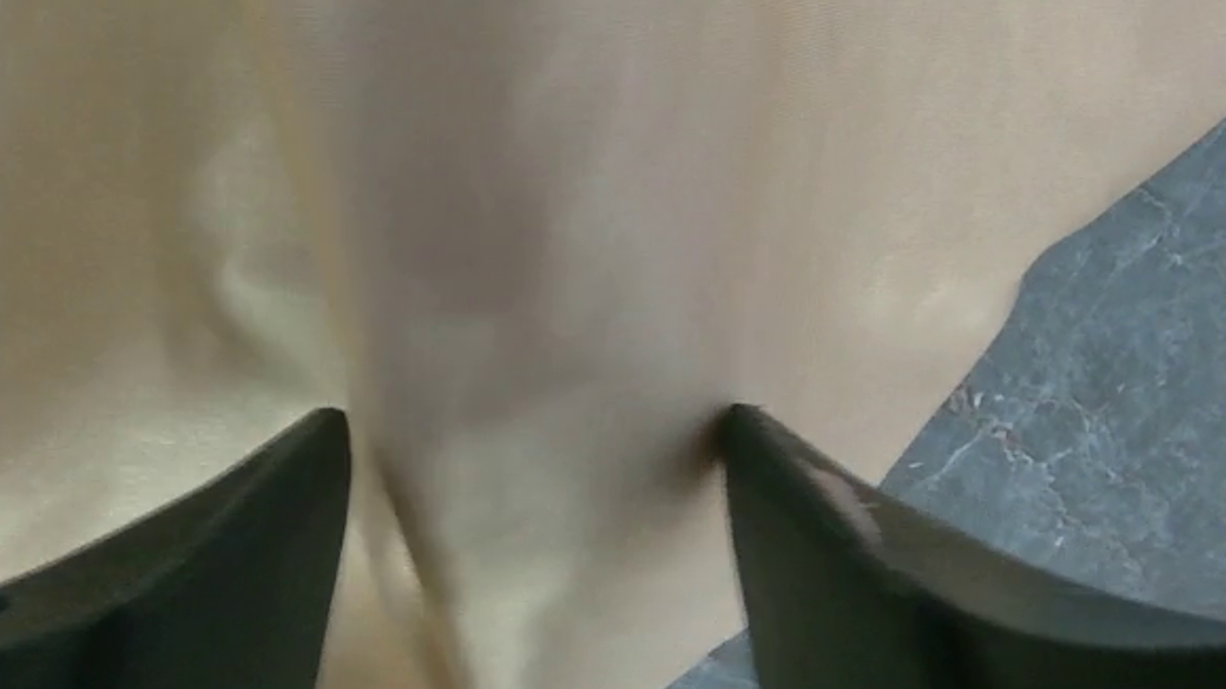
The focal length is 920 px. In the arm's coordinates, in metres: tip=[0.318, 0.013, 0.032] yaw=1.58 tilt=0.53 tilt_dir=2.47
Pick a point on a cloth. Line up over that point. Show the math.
Cloth: at (521, 127)
Where the gripper would land: (532, 429)
Error right in the picture ~ -0.001 m
Error up in the picture ~ 0.050 m
Picture right, in the arm's axes = (cos(yaw), sin(yaw)) = (cos(1.58), sin(1.58)) = (-0.009, 1.000)
Picture up, in the arm's axes = (-sin(yaw), cos(yaw)) = (-1.000, -0.009)
Move = error right * picture right + error up * picture up = -0.001 * (-0.009, 1.000) + 0.050 * (-1.000, -0.009) = (-0.050, -0.001) m
New position = tip + move = (0.318, 0.013) + (-0.050, -0.001) = (0.268, 0.012) m
Distance to move = sqrt((-0.050)**2 + (-0.001)**2) = 0.050 m
Already lined up (within 0.02 m)? 0.050 >= 0.02, so no
